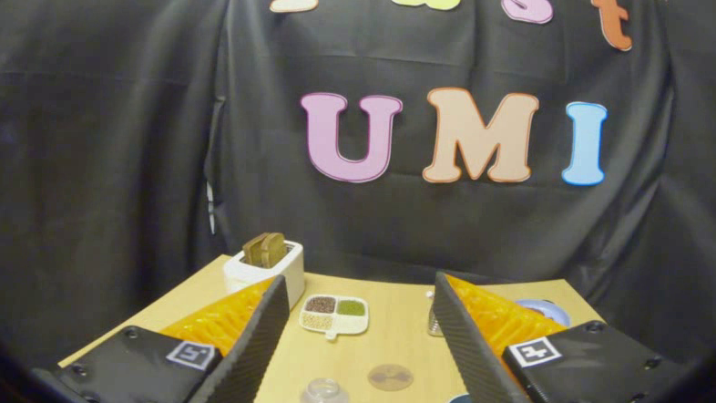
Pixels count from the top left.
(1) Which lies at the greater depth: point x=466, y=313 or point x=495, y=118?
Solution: point x=495, y=118
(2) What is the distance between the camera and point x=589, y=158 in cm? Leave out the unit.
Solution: 74.8
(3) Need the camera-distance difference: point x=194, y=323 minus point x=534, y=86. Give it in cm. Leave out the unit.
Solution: -62.9
